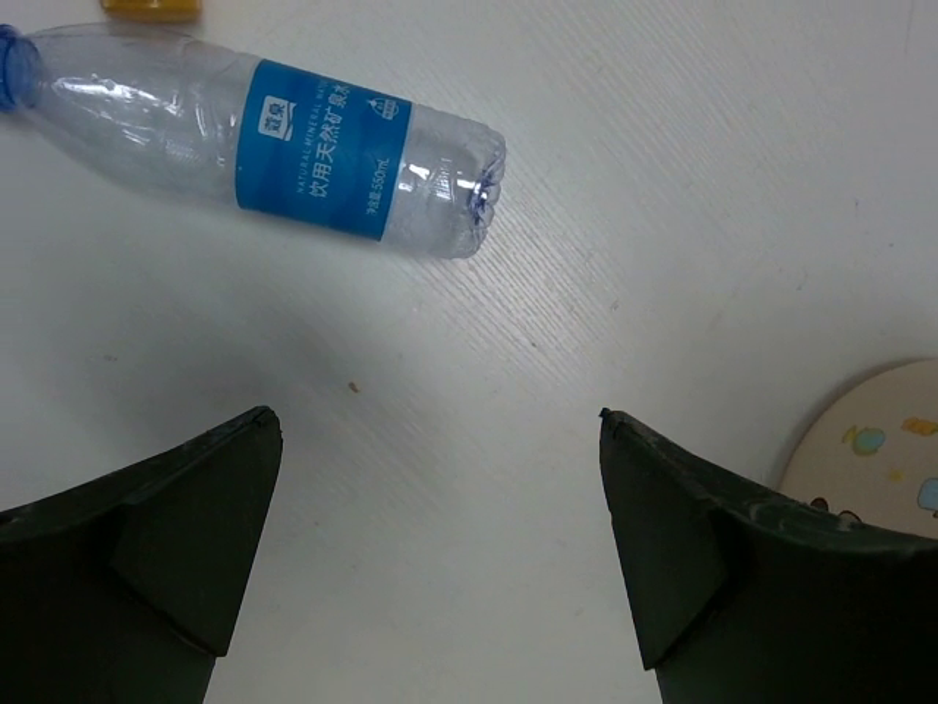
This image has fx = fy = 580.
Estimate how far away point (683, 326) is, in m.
0.336
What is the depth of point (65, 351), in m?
0.279
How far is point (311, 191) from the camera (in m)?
0.234
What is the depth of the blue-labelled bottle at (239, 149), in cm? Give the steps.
Real size ~ 5.8 cm
Edge pixels: (227, 201), (261, 60)
Size in the image = sqrt((261 - 227)**2 + (201 - 60)**2) = 145 px
Distance = focal length * real size / size in the image = 580 * 5.8 / 145 = 23.2 cm
